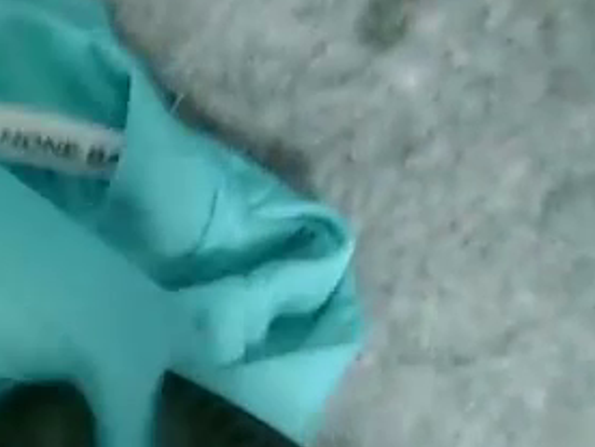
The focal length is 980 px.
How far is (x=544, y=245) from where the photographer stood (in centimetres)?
16.9

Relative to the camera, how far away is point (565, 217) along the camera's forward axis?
16.6 cm

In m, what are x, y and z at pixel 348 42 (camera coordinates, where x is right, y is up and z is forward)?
(0.007, 0.026, 0.143)

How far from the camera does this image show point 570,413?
19.2 cm

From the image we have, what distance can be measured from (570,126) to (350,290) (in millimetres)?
42

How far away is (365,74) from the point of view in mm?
147

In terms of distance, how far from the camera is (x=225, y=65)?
0.468ft

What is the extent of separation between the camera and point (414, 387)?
0.605 ft

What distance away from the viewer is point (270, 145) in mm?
151

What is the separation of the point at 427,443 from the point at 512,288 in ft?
0.123

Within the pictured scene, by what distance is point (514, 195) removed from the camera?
6.40 inches

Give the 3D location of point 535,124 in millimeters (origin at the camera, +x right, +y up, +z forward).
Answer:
(35, 15, 155)

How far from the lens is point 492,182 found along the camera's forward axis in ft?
0.527

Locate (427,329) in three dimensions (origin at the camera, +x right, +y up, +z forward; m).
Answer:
(0.022, -0.018, 0.177)
